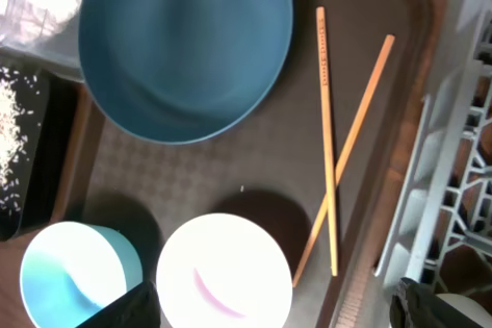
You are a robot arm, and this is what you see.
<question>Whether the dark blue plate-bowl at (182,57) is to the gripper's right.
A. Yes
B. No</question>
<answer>B</answer>
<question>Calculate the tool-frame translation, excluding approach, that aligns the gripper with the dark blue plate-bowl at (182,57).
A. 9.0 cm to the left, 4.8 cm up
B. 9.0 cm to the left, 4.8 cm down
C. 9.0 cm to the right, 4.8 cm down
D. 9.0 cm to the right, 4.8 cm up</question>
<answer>A</answer>
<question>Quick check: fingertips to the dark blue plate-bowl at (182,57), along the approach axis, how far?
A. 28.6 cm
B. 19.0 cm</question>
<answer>A</answer>
